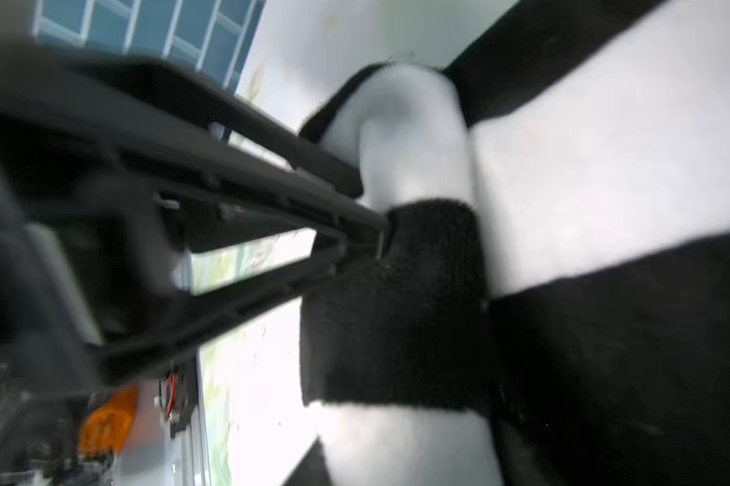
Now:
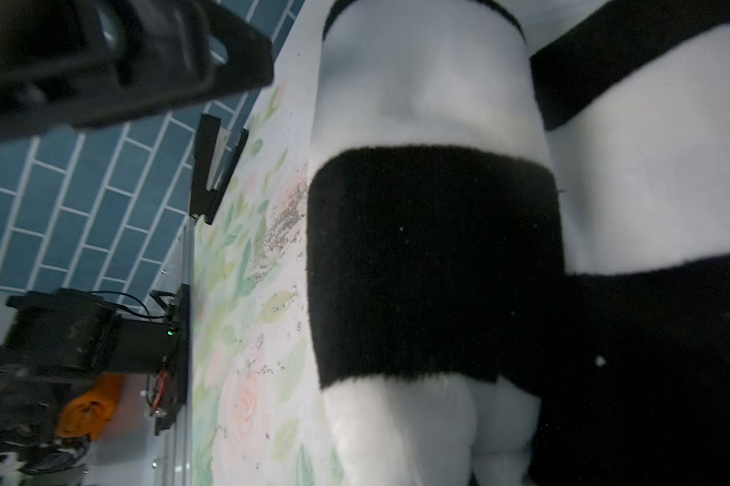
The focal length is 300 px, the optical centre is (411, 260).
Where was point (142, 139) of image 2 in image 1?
hidden
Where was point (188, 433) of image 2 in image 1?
[202, 433]
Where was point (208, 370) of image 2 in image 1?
[215, 368]
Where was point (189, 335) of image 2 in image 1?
hidden
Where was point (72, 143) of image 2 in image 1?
hidden
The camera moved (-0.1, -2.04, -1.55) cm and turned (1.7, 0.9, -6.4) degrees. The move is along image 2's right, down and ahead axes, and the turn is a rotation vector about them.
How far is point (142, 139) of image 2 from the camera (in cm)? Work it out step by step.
In image 1: hidden, so can't triangulate
Estimated depth ≈ 51.7 cm
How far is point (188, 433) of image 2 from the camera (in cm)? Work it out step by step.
In image 1: (202, 433)
Lens distortion: small, but non-square pixels can throw off triangulation
Estimated depth ≈ 31.3 cm
